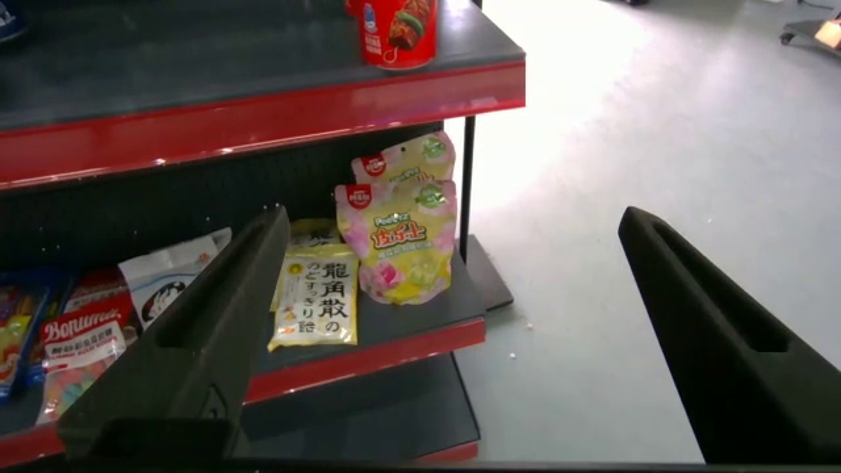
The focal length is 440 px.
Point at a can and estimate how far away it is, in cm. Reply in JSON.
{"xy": [398, 21], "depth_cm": 33.5}
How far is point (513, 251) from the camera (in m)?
1.604
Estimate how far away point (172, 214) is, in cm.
76.7
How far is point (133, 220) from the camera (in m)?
0.751
